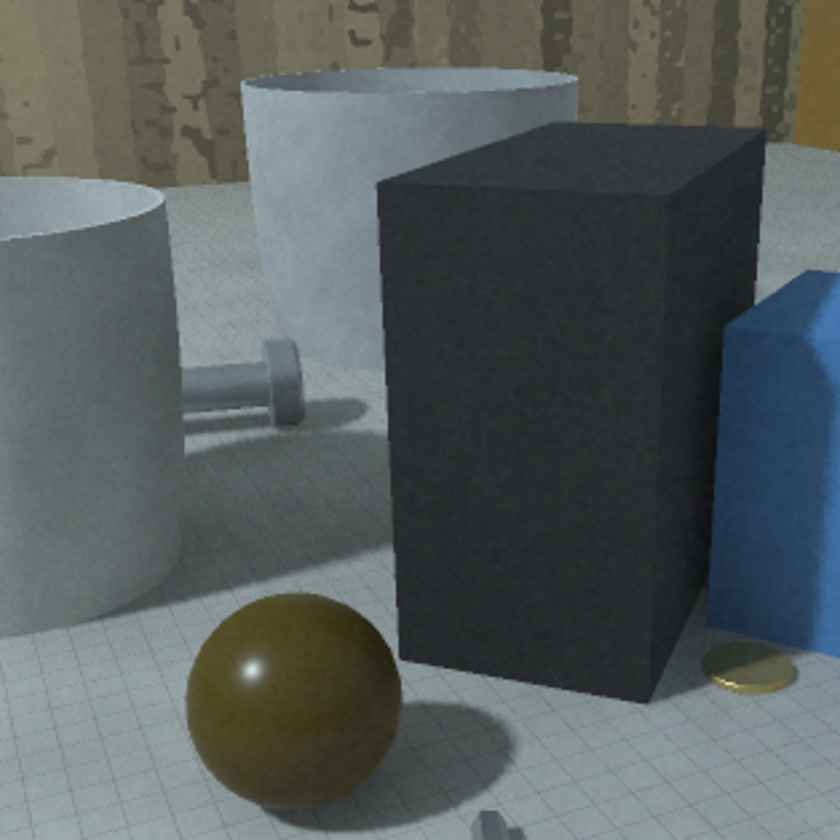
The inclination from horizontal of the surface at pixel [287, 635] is 23°.
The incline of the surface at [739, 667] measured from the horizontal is 0°.
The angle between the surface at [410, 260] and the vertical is 0°.
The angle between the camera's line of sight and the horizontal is 19°.
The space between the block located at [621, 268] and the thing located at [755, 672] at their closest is 0.008 metres.
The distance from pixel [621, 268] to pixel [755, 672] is 0.097 metres.
